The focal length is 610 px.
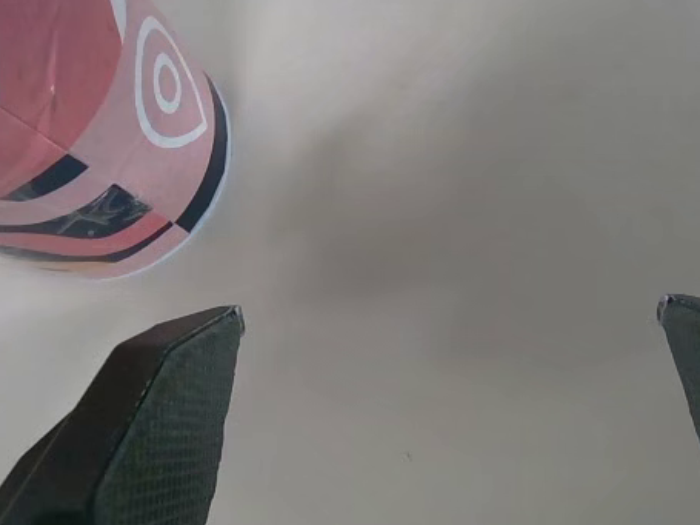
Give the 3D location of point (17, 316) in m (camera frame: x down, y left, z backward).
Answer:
(0.013, 0.078, -0.147)

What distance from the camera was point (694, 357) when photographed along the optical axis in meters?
0.088

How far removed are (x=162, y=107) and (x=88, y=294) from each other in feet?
0.163

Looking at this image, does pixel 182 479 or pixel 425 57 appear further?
pixel 425 57

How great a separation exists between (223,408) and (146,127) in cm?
6.1

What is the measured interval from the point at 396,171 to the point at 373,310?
0.035 meters

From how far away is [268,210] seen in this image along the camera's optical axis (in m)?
0.149

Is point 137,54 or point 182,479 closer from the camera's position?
point 182,479

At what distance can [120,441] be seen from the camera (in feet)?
0.204

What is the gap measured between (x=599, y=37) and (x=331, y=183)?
0.252 feet

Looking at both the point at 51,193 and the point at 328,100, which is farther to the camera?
the point at 328,100

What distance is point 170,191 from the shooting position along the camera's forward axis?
0.141 meters

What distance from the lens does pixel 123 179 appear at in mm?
124

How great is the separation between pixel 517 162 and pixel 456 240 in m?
0.025

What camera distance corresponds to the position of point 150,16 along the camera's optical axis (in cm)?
12.3

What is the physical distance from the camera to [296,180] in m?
0.150

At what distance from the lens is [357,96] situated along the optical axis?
0.154 meters

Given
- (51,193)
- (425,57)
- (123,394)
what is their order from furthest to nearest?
(425,57)
(51,193)
(123,394)

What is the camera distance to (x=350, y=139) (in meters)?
0.151

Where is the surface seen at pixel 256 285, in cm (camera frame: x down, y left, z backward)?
(0.6, 2.2, -14.3)

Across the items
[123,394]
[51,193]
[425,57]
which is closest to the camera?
[123,394]

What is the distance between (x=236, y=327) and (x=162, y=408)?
0.103 ft

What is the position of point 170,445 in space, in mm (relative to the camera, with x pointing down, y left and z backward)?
(21, 21, -71)
